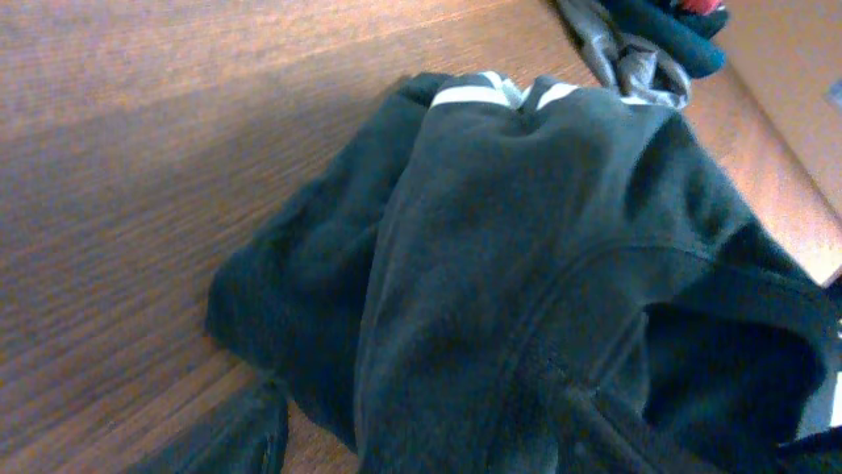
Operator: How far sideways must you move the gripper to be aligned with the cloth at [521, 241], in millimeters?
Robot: 29 mm to the right or so.
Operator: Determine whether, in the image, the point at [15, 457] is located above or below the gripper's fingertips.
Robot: In the image, the point at [15, 457] is below the gripper's fingertips.
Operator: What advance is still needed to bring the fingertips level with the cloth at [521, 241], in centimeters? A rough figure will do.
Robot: 4 cm or so.
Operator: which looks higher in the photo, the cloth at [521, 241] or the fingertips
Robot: In the photo, the cloth at [521, 241] appears higher than the fingertips.
